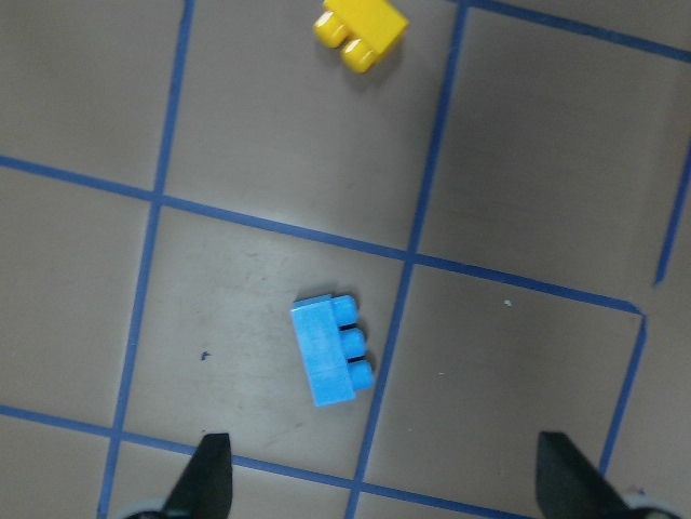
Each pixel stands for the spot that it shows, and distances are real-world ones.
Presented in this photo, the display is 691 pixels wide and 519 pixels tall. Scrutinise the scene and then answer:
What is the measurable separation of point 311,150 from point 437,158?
0.117m

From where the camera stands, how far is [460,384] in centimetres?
49.2

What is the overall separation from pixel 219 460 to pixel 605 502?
0.093 metres

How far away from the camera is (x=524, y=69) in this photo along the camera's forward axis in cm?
45.5

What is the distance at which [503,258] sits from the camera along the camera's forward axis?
18.81 inches

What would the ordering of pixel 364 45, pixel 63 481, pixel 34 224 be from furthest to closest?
1. pixel 63 481
2. pixel 34 224
3. pixel 364 45

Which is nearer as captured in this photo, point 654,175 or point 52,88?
point 52,88

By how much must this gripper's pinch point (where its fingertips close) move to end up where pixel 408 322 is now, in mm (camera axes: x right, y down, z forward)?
(46, 1, 322)

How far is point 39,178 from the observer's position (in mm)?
451

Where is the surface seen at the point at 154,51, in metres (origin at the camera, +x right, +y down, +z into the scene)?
(-0.170, -0.185, 0.440)

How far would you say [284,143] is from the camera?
455 mm

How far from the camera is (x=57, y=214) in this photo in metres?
0.456

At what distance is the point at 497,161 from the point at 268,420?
33.0 centimetres

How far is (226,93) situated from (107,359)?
27.2cm

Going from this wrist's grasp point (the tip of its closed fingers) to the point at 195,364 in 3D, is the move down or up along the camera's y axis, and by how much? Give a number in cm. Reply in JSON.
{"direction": "down", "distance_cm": 4.1}

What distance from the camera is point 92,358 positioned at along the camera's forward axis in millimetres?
474

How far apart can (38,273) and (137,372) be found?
129mm

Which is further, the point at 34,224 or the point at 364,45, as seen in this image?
the point at 34,224

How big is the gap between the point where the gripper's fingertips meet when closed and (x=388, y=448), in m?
0.362

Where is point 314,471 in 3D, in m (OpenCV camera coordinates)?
(-0.033, 0.209, 0.499)

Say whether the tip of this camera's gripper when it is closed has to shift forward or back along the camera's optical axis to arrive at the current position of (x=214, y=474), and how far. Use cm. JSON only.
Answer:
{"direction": "back", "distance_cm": 3.5}

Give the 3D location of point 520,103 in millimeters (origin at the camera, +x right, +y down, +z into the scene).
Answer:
(158, -145, 459)

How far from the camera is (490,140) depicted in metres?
0.463

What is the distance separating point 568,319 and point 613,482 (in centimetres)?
18.2

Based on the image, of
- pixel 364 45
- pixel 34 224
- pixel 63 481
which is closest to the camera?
pixel 364 45

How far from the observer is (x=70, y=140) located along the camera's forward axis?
448 millimetres

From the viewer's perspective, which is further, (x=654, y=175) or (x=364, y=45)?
(x=654, y=175)
